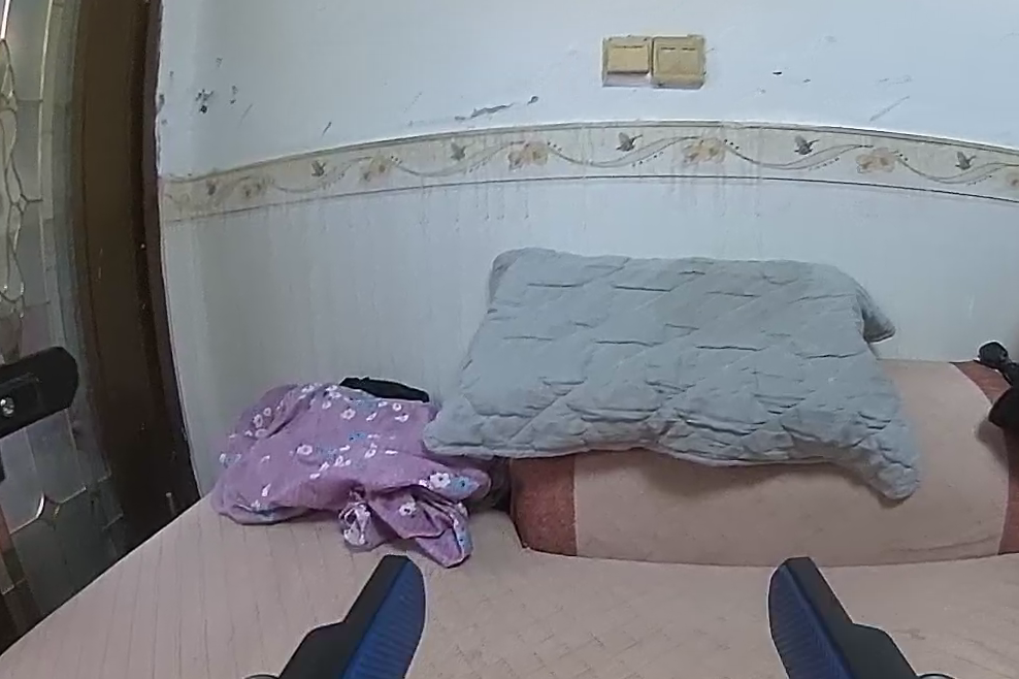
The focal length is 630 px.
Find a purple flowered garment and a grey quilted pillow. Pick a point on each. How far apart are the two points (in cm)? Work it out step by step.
Purple flowered garment: at (307, 422), depth ≈ 103.0 cm
Grey quilted pillow: at (685, 357), depth ≈ 79.9 cm
Offset in the image plane ≈ 62.5 cm
Depth offset = 103.0 − 79.9 = 23.1 cm
Total distance = √(offset in the image plane² + depth offset²) = √(62.5² + 23.1²) = 66.6 cm
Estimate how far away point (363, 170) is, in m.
1.080
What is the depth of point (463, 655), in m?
0.616
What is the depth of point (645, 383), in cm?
77.3
